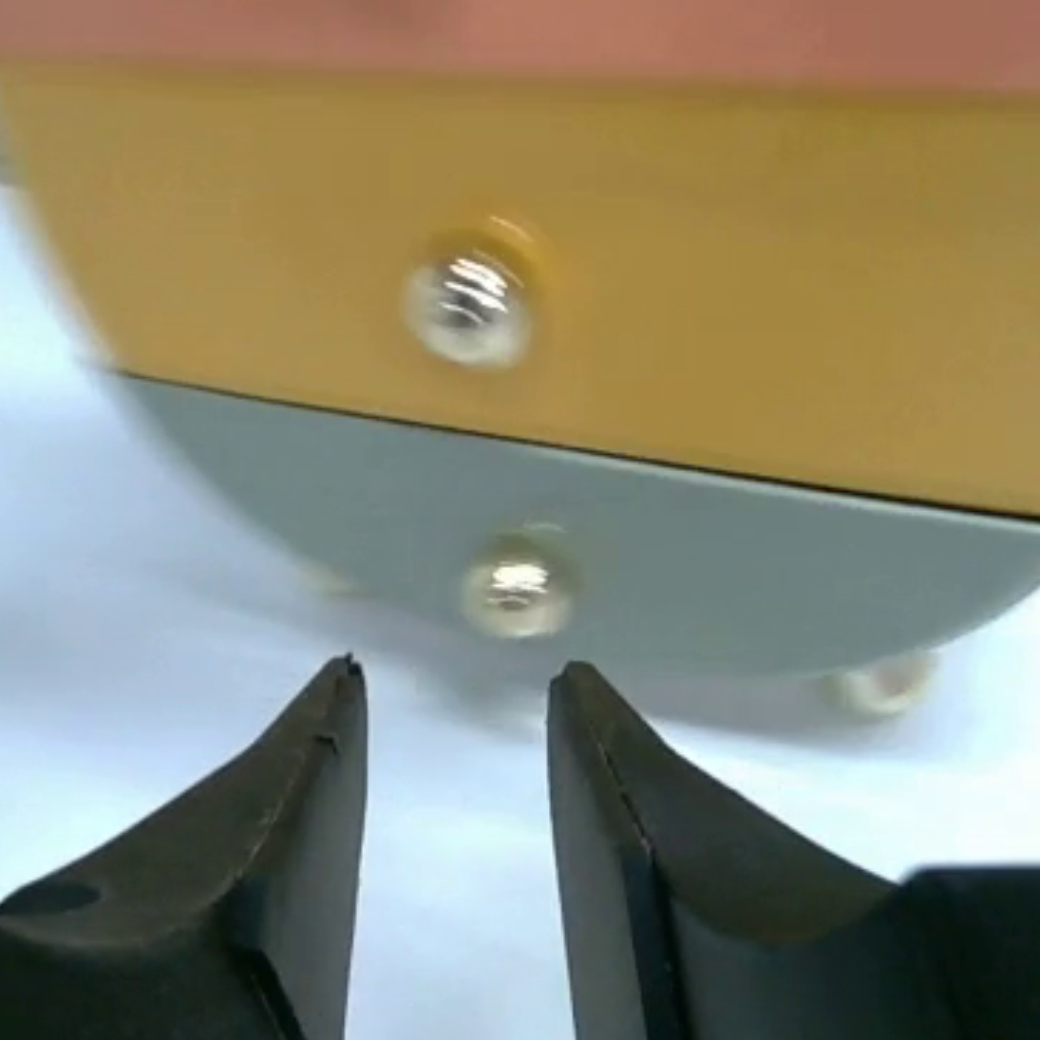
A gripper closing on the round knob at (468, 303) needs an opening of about 0.02 m.
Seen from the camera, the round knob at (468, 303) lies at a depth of 0.19 m.
